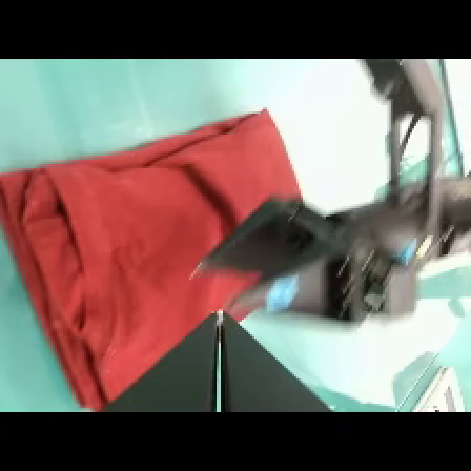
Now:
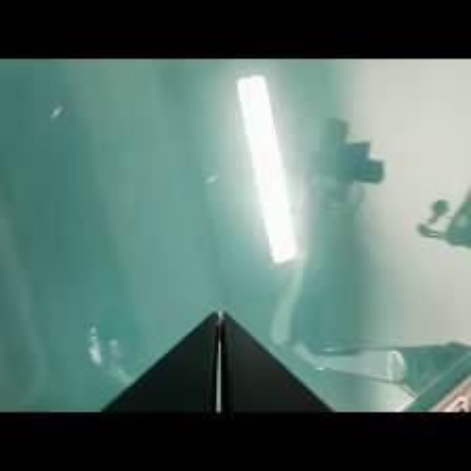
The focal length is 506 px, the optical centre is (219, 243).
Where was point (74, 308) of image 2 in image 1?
out of view
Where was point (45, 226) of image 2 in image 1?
out of view
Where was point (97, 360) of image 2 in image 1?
out of view
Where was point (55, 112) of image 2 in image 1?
out of view
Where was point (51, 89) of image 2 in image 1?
out of view
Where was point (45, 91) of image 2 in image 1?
out of view
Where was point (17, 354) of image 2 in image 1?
out of view
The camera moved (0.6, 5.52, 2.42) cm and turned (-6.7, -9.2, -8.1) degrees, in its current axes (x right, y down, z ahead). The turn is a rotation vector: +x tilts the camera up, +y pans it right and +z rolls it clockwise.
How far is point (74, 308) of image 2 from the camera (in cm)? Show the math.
Same point in image 1: out of view, so can't triangulate
Depth by eye ≈ 36.9 cm
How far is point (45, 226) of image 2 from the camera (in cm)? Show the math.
Same point in image 1: out of view, so can't triangulate
Depth by eye ≈ 35.1 cm
